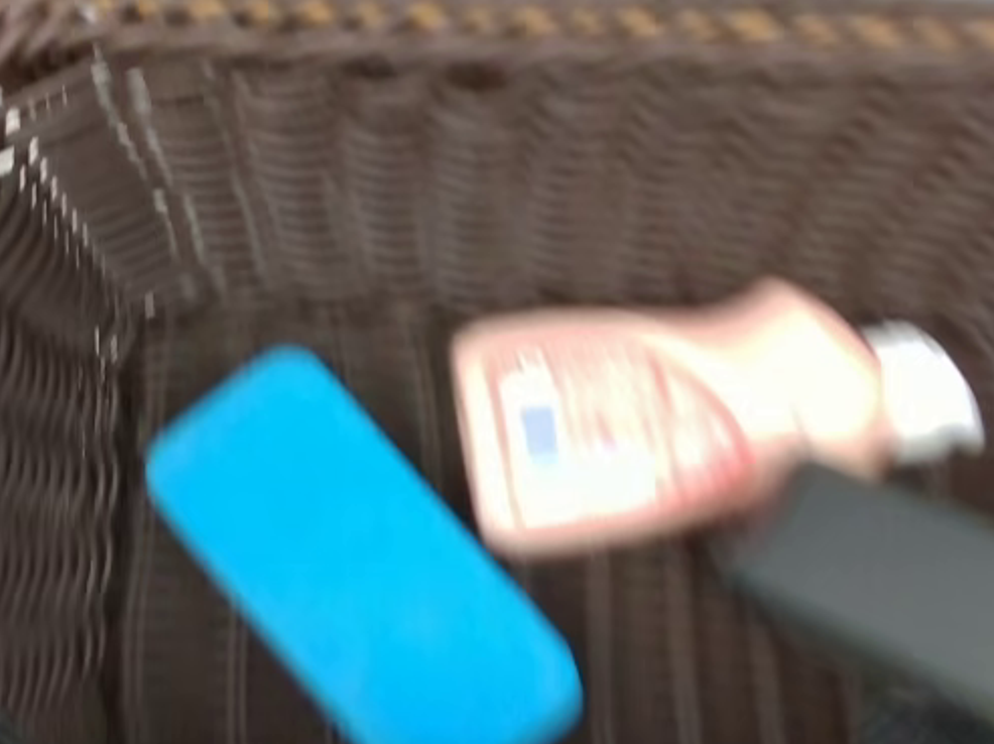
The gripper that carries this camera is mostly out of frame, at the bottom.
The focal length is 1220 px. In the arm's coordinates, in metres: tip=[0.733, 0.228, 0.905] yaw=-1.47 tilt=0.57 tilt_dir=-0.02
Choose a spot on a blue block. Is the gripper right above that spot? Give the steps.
Blue block: pixel (359, 583)
Going straight down, the gripper lands at: (372, 687)
Gap right in the picture ≈ -0.003 m
Gap up in the picture ≈ 0.022 m
Picture right, in the arm's axes = (cos(yaw), sin(yaw)) = (cos(-1.47), sin(-1.47)) = (0.101, -0.995)
Picture up, in the arm's axes = (-sin(yaw), cos(yaw)) = (0.995, 0.101)
Move = gap right × picture right + gap up × picture up = -0.003 × (0.101, -0.995) + 0.022 × (0.995, 0.101) = (0.022, 0.005) m
Goal = tip + move = (0.733, 0.228) + (0.022, 0.005) = (0.755, 0.233) m
Length of the move = √(0.022² + 0.005²) = 0.023 m
Lined up (within 0.02 m)? 0.023 ≥ 0.02, so no
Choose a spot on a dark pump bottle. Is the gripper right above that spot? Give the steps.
Dark pump bottle: pixel (902, 575)
Going straight down, the gripper lands at: (372, 687)
Gap right in the picture ≈ 0.097 m
Gap up in the picture ≈ 0.021 m
Picture right, in the arm's axes = (cos(yaw), sin(yaw)) = (cos(-1.47), sin(-1.47)) = (0.101, -0.995)
Picture up, in the arm's axes = (-sin(yaw), cos(yaw)) = (0.995, 0.101)
Move = gap right × picture right + gap up × picture up = 0.097 × (0.101, -0.995) + 0.021 × (0.995, 0.101) = (0.031, -0.094) m
Goal = tip + move = (0.733, 0.228) + (0.031, -0.094) = (0.764, 0.134) m
Length of the move = √(0.031² + (-0.094)²) = 0.099 m
Lined up (within 0.02 m)? 0.099 ≥ 0.02, so no
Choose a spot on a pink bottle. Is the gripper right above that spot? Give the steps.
Pink bottle: pixel (660, 422)
Going straight down, the gripper lands at: (372, 687)
Gap right in the picture ≈ 0.064 m
Gap up in the picture ≈ 0.058 m
Picture right, in the arm's axes = (cos(yaw), sin(yaw)) = (cos(-1.47), sin(-1.47)) = (0.101, -0.995)
Picture up, in the arm's axes = (-sin(yaw), cos(yaw)) = (0.995, 0.101)
Move = gap right × picture right + gap up × picture up = 0.064 × (0.101, -0.995) + 0.058 × (0.995, 0.101) = (0.064, -0.058) m
Goal = tip + move = (0.733, 0.228) + (0.064, -0.058) = (0.797, 0.170) m
Length of the move = √(0.064² + (-0.058)²) = 0.086 m
Lined up (within 0.02 m)? 0.086 ≥ 0.02, so no
